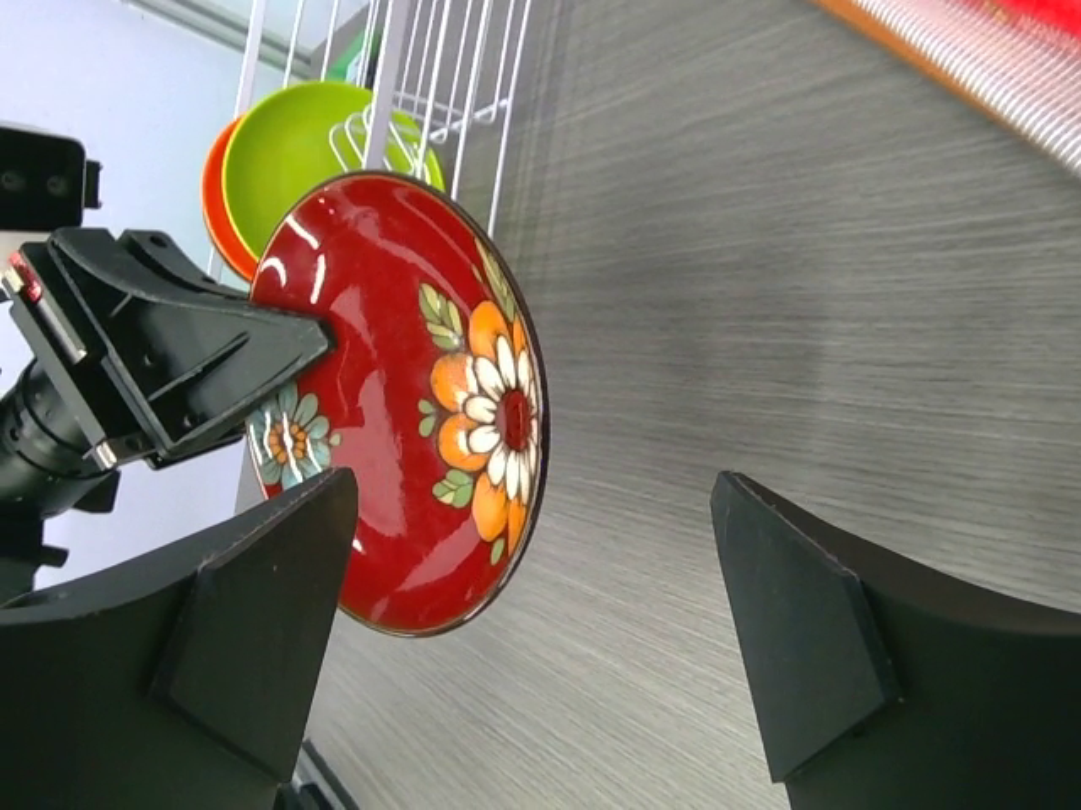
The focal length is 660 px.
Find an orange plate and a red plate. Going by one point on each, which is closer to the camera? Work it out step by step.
Orange plate: pixel (233, 252), depth ≈ 46.6 cm
Red plate: pixel (426, 400), depth ≈ 21.7 cm
Comparison: 21.7 < 46.6
Answer: red plate
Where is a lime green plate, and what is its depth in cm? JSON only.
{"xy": [279, 156], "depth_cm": 44.5}
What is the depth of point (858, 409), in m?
0.241
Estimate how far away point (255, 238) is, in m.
0.440
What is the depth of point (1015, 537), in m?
0.200
